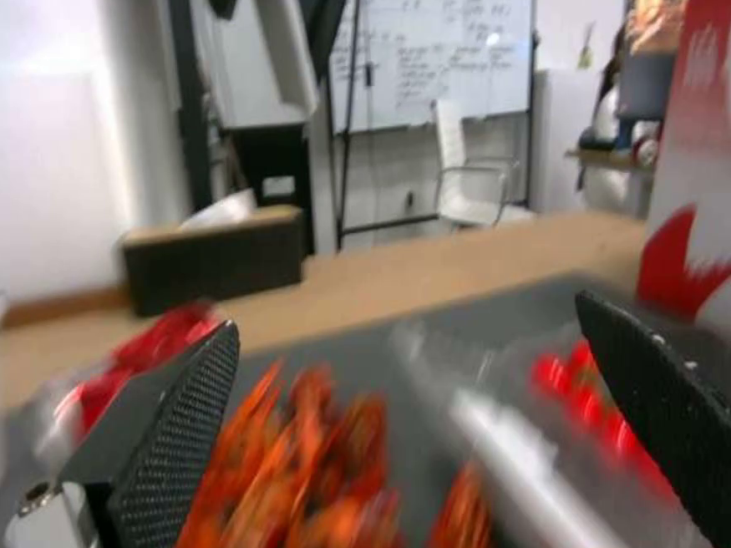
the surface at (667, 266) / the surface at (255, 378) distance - 459mm
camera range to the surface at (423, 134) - 2896mm
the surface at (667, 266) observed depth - 451mm
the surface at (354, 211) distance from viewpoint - 2853mm
